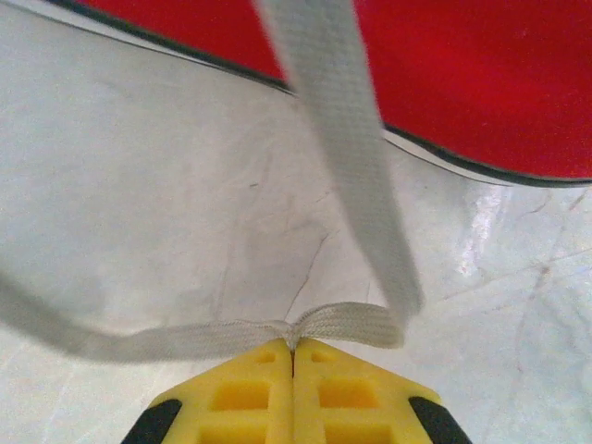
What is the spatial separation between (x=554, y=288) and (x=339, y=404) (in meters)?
0.082

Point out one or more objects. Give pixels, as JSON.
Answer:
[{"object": "whitish-grey lace", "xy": [352, 166]}, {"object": "red shoe wall", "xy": [463, 73]}]

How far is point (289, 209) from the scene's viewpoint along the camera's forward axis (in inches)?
4.25

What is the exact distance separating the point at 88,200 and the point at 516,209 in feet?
0.419

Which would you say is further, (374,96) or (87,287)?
(87,287)

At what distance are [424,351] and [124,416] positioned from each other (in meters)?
0.109

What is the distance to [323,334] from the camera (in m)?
0.117

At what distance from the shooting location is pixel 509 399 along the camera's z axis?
0.398 ft

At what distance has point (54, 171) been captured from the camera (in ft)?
0.356

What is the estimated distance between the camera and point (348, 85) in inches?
3.63

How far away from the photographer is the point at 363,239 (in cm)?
10.9

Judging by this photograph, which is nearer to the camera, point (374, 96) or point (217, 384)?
point (217, 384)

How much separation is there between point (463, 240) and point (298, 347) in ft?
0.197

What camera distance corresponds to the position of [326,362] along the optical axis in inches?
3.05

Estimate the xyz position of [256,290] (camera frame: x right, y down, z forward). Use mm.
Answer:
(-11, 21, 115)

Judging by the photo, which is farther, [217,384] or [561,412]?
[561,412]

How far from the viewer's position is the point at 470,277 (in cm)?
11.1

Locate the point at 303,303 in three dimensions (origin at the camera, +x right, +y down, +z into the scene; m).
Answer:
(0.004, 0.026, 0.116)
